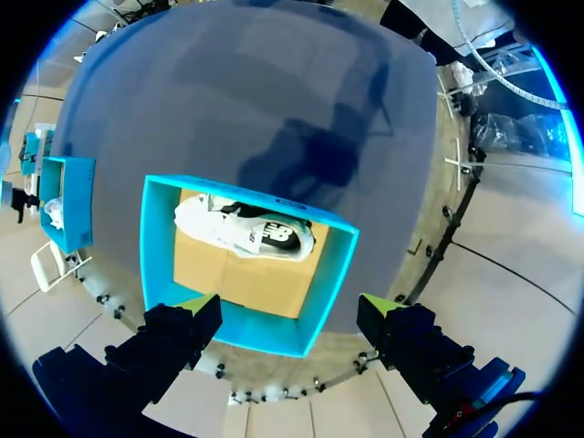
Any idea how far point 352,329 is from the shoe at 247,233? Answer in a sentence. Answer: I'd say 44.5 cm.
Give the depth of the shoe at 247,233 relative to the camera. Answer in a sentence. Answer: It's about 31.8 cm away.
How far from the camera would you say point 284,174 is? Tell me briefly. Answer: About 40.5 cm from the camera.
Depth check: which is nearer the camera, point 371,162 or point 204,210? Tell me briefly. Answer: Going with point 204,210.
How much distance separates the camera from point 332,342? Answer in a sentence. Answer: It's roughly 146.8 cm from the lens.
